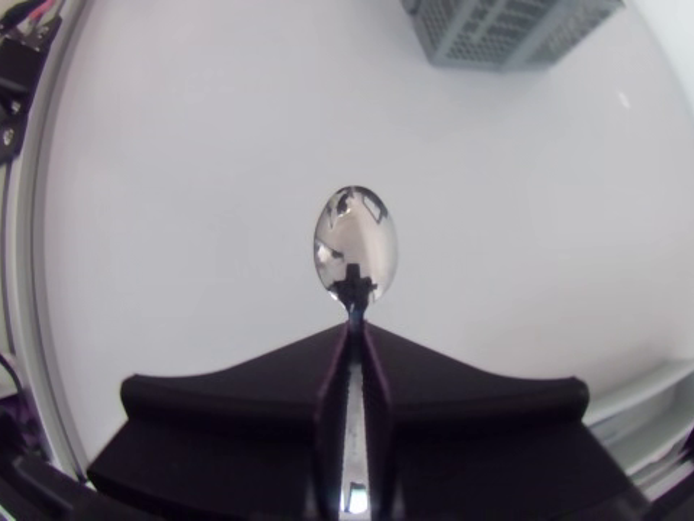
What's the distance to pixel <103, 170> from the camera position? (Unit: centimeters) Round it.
Approx. 20 cm.
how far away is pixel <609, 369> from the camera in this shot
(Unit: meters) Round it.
Approx. 0.22 m.
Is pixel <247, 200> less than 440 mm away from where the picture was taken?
Yes.
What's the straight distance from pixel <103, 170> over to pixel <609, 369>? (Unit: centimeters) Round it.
Approx. 47 cm.
